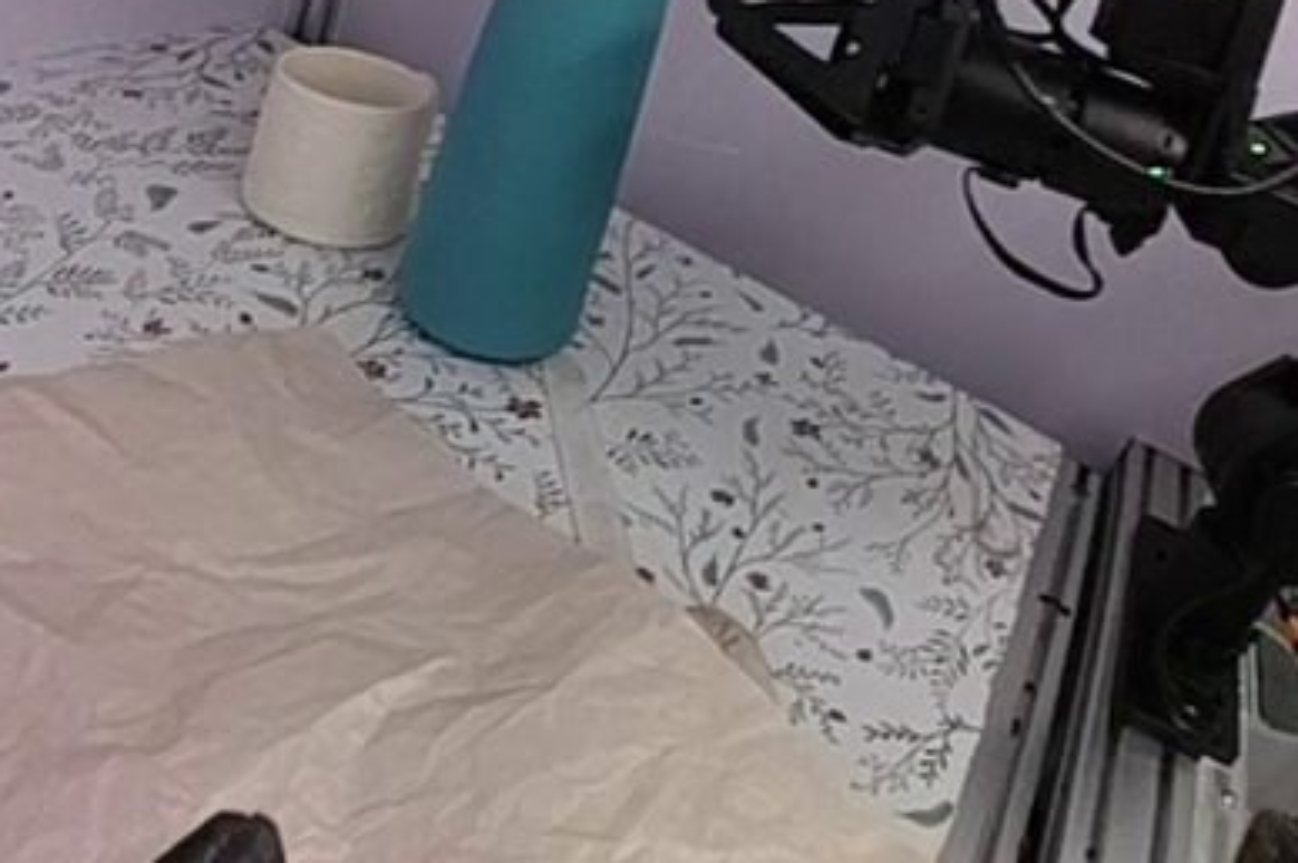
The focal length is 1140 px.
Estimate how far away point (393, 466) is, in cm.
46.2
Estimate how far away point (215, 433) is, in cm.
43.1
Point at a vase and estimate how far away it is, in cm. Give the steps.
Position in the image: (516, 209)
Edge pixels: (451, 119), (620, 172)
Size in pixels = √((620 − 451)² + (172 − 119)²) = 177 px
True size ≈ 8.5 cm
Distance from the camera = focal length × true size / size in pixels = 1140 × 8.5 / 177 = 54.7 cm
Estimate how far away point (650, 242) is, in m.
0.758
